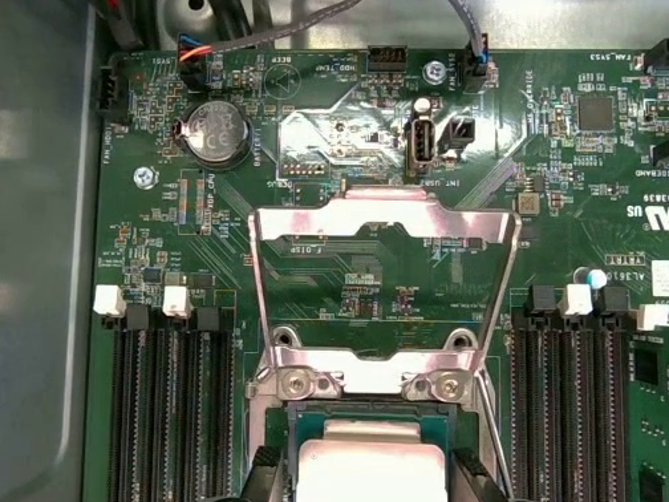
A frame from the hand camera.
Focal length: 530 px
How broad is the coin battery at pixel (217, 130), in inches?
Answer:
Maybe 0.9 in.
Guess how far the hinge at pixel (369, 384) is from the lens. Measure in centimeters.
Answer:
That's 15.8 cm.
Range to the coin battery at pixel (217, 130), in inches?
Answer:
I'd estimate 6.6 in.
